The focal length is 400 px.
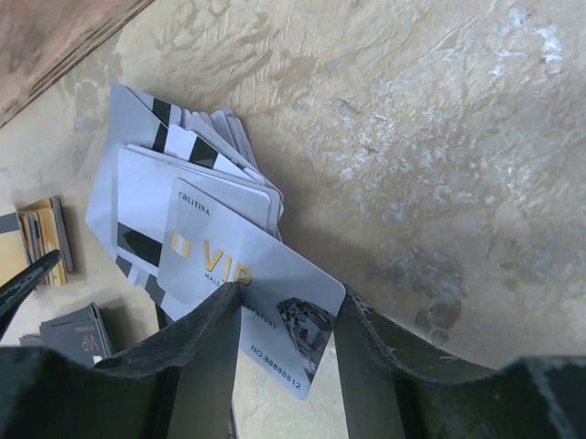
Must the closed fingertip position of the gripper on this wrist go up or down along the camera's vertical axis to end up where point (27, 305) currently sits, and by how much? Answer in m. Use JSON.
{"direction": "down", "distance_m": 0.050}

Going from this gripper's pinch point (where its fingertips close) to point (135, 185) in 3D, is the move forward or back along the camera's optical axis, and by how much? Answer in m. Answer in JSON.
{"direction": "forward", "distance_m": 0.028}

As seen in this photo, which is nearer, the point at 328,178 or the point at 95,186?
the point at 328,178

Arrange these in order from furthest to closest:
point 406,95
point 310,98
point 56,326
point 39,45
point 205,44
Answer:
point 56,326
point 39,45
point 205,44
point 310,98
point 406,95

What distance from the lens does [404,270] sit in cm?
14.1

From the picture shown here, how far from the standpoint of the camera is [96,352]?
237mm

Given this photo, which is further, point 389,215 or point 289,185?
point 289,185

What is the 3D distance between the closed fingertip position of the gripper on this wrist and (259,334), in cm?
1.9

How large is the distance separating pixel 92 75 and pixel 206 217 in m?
0.150

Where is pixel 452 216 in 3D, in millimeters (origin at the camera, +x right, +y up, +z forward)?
(52, 1, 129)

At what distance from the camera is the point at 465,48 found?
0.120 meters

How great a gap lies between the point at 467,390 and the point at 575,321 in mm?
98

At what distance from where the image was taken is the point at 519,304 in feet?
0.397

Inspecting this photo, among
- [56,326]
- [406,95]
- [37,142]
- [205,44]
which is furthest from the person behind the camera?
[37,142]

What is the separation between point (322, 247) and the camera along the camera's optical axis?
0.160m

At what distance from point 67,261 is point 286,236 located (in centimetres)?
19.4

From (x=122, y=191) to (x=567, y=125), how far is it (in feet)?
0.563

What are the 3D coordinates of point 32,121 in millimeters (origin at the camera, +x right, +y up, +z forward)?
(-196, 74, 297)

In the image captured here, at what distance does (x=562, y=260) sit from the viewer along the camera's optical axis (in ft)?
0.370

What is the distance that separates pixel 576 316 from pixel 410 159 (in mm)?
67

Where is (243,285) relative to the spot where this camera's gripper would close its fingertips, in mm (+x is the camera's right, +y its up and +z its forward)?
(-17, 3, 3)

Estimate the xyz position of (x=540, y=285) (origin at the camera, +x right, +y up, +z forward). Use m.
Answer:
(0.074, -0.020, 0.117)

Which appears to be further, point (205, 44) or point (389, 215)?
point (205, 44)

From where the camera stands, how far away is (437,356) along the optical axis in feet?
0.260

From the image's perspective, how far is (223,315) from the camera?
0.340 feet

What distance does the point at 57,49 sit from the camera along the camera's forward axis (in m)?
0.236

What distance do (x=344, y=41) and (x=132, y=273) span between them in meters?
0.146
